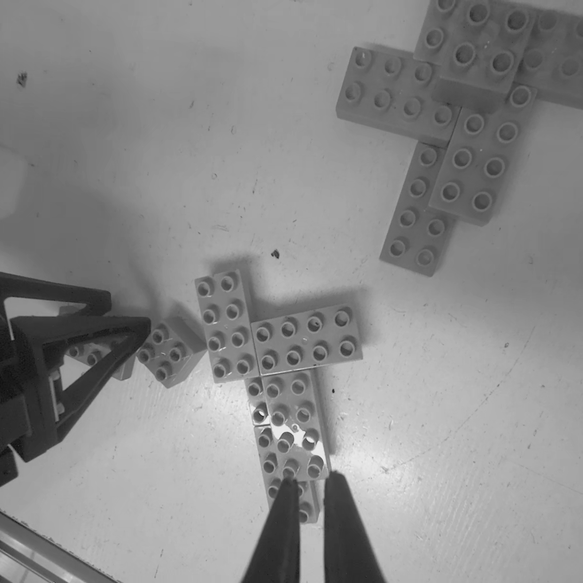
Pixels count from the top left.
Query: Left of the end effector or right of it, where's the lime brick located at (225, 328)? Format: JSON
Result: {"answer": "left"}
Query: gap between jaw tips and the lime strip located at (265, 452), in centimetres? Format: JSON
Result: {"answer_cm": 12.3}
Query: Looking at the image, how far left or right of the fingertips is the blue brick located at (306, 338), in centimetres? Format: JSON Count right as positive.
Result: {"right_cm": 1.2}
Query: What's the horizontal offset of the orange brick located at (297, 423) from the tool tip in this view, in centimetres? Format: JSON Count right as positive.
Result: {"right_cm": 0.7}
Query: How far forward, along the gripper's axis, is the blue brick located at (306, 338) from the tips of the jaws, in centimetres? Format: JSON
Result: {"answer_cm": 9.9}
